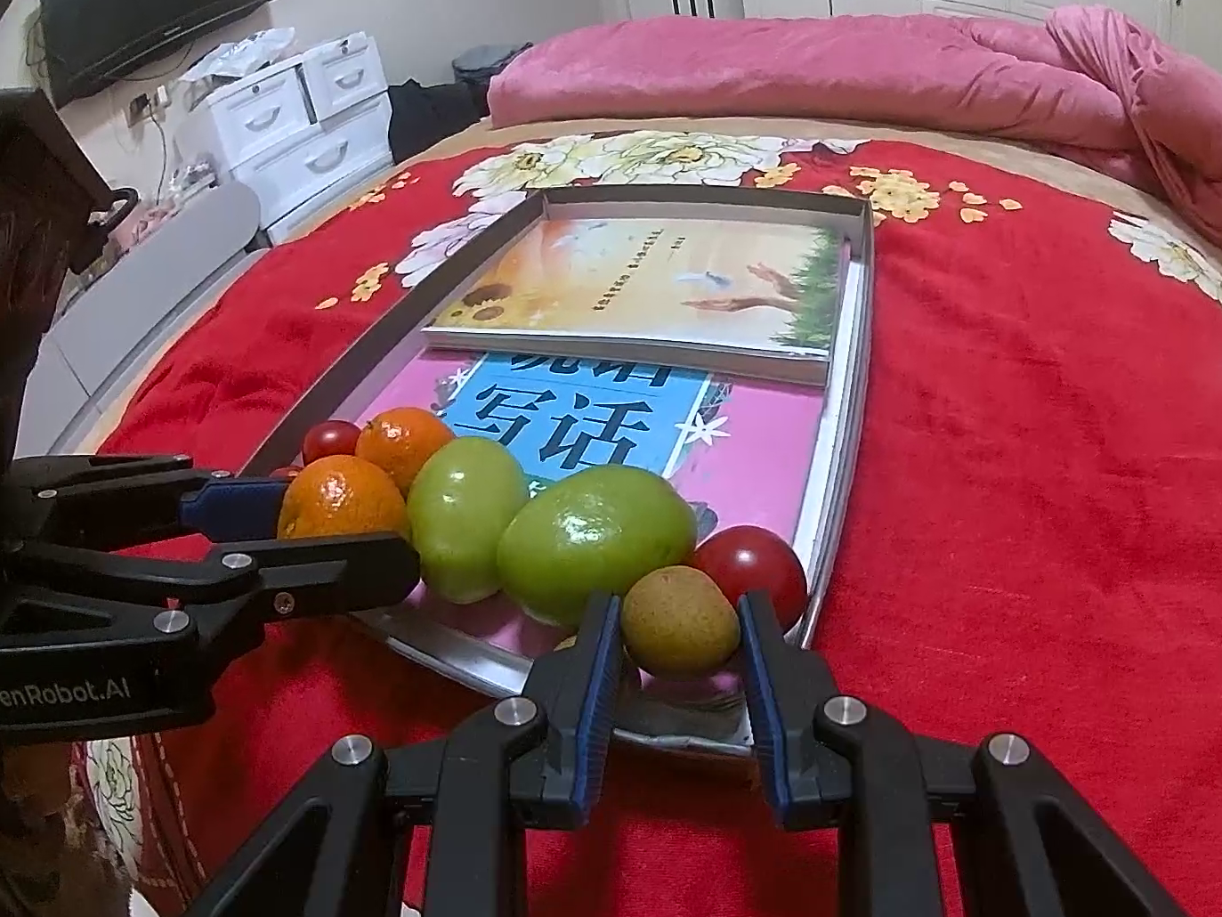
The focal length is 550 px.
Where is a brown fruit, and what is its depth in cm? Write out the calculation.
Position in the image: (676, 620)
Edge pixels: (642, 580), (713, 672)
Size in pixels = √((713 − 642)² + (672 − 580)²) = 116 px
Actual size ≈ 2.5 cm
Depth = focal length × actual size ÷ size in pixels = 550 × 2.5 ÷ 116 = 11.9 cm
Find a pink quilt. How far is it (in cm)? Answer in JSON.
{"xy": [948, 73], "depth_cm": 46.8}
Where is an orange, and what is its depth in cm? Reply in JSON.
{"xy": [340, 495], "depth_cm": 12.1}
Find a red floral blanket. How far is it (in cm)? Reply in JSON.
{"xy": [1116, 543], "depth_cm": 14.6}
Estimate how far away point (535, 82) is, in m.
0.644
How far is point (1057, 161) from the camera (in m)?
0.447
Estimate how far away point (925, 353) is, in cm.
21.9
